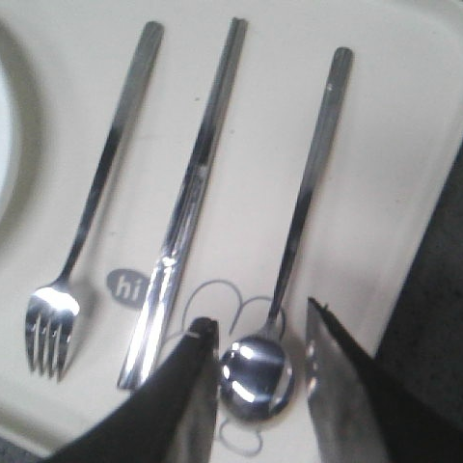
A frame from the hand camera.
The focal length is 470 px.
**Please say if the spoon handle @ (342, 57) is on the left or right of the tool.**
right

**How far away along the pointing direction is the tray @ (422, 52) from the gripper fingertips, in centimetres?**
14.1cm

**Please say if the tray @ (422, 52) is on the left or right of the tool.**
right

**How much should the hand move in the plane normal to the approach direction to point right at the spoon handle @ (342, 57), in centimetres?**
right by 3.8cm; up by 6.4cm

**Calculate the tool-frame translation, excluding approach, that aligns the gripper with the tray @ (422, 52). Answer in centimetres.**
right by 7.5cm; up by 6.6cm

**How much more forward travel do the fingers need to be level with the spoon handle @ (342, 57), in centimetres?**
14.4cm

